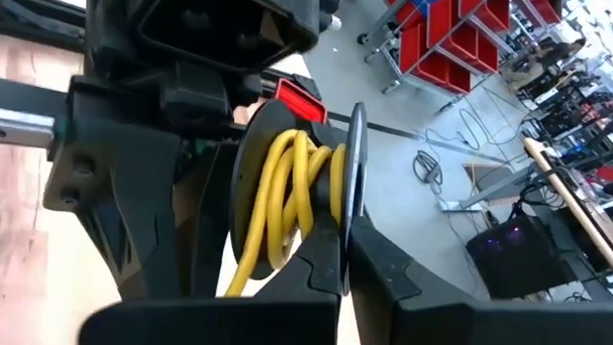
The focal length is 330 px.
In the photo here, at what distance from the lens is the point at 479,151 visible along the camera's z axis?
12.257ft

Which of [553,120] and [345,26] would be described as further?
[553,120]

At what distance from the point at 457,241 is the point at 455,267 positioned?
270mm

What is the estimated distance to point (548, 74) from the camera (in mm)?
4966

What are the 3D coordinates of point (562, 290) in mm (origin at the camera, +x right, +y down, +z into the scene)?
(1768, 814, 2212)

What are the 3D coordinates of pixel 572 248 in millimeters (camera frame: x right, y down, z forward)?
(1710, 491, 2058)

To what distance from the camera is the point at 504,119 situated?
517.8 cm

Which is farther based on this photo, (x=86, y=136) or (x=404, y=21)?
(x=404, y=21)

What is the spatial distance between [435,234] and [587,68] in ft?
13.881

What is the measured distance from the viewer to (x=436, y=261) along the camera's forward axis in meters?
2.103

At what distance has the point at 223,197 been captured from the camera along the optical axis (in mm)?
123

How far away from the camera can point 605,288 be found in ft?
6.432

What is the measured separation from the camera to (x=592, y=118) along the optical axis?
453.8 centimetres

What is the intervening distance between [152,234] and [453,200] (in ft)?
9.547

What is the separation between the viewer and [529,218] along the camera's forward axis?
211.6 cm

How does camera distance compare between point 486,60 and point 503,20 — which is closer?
point 503,20

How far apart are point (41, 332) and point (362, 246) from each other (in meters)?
0.335
